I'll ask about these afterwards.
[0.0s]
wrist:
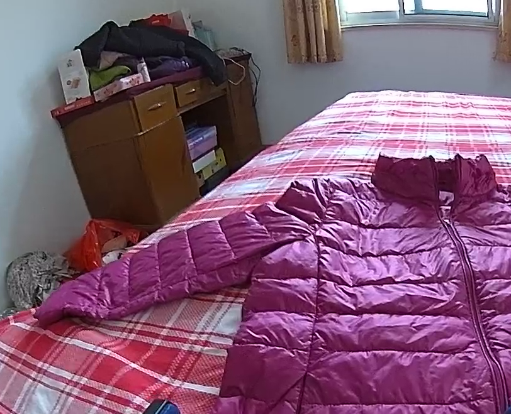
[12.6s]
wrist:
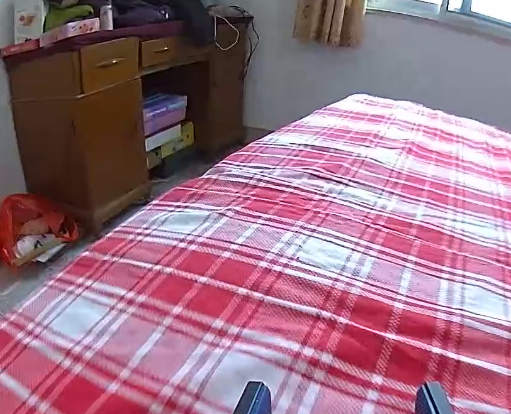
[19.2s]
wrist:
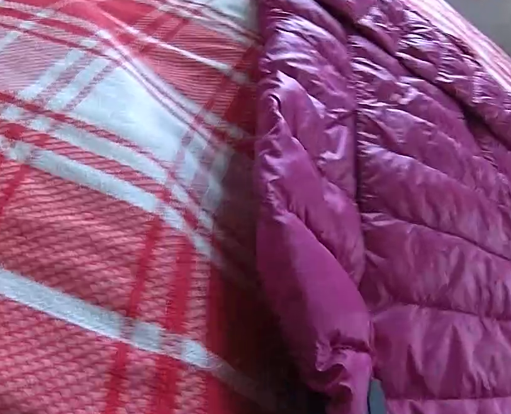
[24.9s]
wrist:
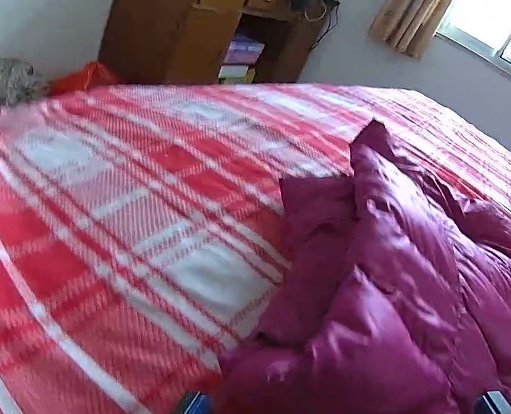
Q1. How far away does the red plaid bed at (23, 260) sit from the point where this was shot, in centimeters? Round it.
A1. 17 centimetres

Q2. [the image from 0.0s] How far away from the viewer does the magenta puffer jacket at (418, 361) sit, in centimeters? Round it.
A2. 24 centimetres

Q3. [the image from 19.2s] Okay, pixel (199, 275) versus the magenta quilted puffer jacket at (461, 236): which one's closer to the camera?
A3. pixel (199, 275)

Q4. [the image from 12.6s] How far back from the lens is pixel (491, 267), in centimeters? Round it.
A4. 35 centimetres

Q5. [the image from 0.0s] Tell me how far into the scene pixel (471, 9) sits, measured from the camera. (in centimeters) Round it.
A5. 183 centimetres

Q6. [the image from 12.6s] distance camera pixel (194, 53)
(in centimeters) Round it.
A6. 168 centimetres

